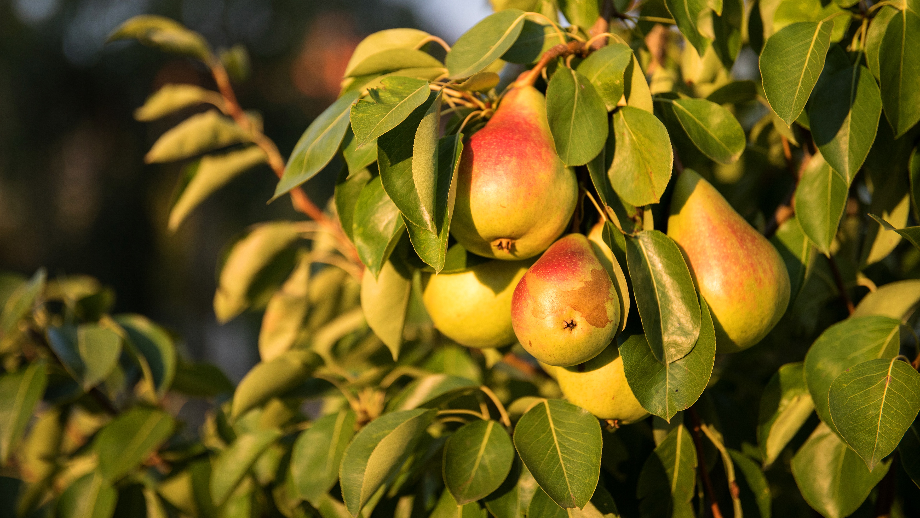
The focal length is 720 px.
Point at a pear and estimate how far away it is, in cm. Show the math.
Position in the image: (729, 264)
Edges: (683, 172), (764, 335)
Size in pixels = √((764 - 683)² + (335 - 172)²) = 182 px
Real size ≈ 9.8 cm
Distance from the camera = focal length · real size / size in pixels = 720 · 9.8 / 182 = 38.8 cm
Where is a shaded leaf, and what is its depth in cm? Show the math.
Position in the image: (663, 295)
Edges: (647, 230), (680, 358)
Size in pixels = √((680 - 647)² + (358 - 230)²) = 132 px
Real size ≈ 6.8 cm
Distance from the camera = focal length · real size / size in pixels = 720 · 6.8 / 132 = 37.1 cm
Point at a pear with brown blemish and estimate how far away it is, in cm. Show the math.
Position in the image: (566, 304)
Edges: (557, 365), (576, 234)
Size in pixels = √((576 - 557)² + (365 - 234)²) = 132 px
Real size ≈ 6.6 cm
Distance from the camera = focal length · real size / size in pixels = 720 · 6.6 / 132 = 36.0 cm
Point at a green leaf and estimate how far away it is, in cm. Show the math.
Position in the image: (442, 203)
Edges: (427, 264), (454, 135)
Size in pixels = √((454 - 427)² + (264 - 135)²) = 132 px
Real size ≈ 6.6 cm
Distance from the camera = focal length · real size / size in pixels = 720 · 6.6 / 132 = 36.0 cm
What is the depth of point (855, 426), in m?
0.372
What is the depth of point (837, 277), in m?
0.503
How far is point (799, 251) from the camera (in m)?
0.466
